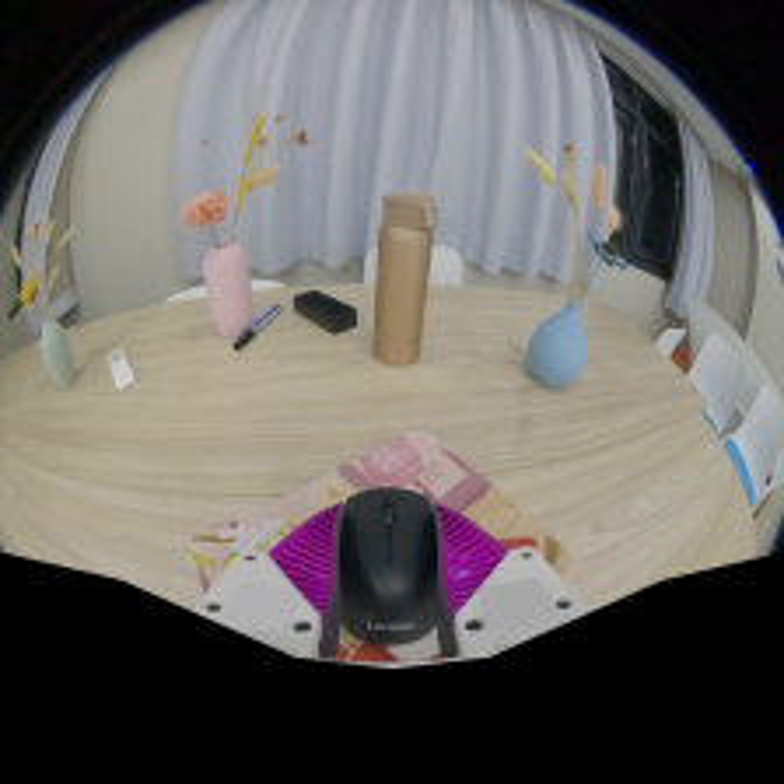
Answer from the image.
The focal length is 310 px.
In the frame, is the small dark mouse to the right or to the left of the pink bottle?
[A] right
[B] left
A
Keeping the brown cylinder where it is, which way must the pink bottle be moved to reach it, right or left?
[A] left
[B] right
B
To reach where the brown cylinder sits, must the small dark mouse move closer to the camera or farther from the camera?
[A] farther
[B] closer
A
